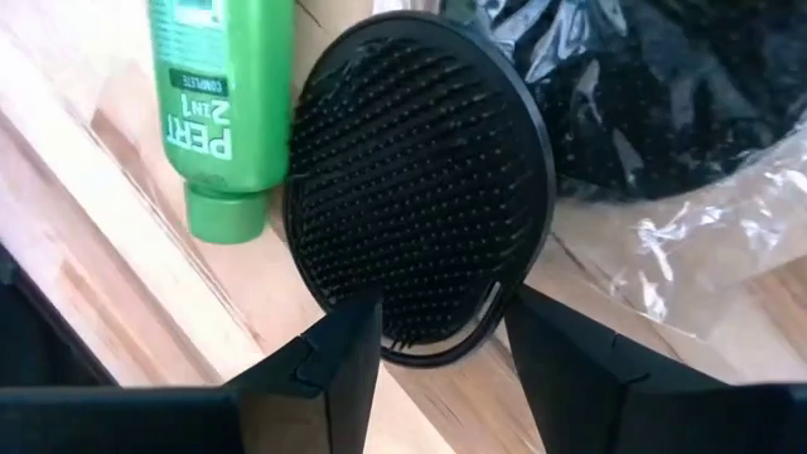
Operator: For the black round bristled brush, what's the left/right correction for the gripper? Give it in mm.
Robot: left: 9 mm
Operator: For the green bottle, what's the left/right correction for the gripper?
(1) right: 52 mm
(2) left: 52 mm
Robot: (2) left: 52 mm
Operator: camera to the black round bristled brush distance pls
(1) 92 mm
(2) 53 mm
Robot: (1) 92 mm
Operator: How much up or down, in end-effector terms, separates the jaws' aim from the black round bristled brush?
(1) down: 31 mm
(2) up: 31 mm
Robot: (2) up: 31 mm
